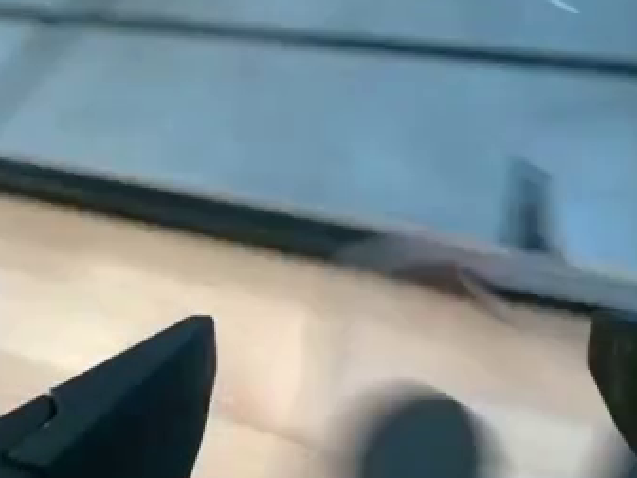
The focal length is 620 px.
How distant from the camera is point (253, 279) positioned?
1.175 ft

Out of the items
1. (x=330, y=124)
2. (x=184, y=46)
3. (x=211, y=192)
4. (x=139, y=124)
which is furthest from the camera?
(x=184, y=46)

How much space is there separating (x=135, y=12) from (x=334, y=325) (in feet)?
6.848

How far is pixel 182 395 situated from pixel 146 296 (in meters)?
0.282

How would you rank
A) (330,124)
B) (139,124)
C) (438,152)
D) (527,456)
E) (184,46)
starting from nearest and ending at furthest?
1. (527,456)
2. (438,152)
3. (330,124)
4. (139,124)
5. (184,46)

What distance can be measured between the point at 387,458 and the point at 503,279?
15.7cm

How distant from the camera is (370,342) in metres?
0.322

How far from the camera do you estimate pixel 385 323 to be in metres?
0.327

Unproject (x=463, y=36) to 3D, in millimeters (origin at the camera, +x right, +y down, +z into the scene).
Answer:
(430, -596, 1801)

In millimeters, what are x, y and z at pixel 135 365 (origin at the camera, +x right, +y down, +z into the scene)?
(-25, 17, 86)

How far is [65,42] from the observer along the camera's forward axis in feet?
6.865

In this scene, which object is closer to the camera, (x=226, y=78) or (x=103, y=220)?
(x=103, y=220)

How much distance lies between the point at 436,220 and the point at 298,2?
3.309 feet

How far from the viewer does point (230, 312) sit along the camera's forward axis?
34.7cm

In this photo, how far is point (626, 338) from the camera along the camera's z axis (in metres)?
0.092

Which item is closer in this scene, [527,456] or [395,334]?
[527,456]

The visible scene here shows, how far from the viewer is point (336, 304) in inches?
13.36

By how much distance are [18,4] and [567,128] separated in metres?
1.967

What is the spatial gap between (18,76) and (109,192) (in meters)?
1.883

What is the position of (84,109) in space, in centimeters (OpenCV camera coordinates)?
(-69.1, -38.5, 186.6)

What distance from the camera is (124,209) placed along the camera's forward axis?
1.298 ft

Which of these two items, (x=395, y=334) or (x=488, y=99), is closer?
(x=395, y=334)

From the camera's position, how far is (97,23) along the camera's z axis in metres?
2.138
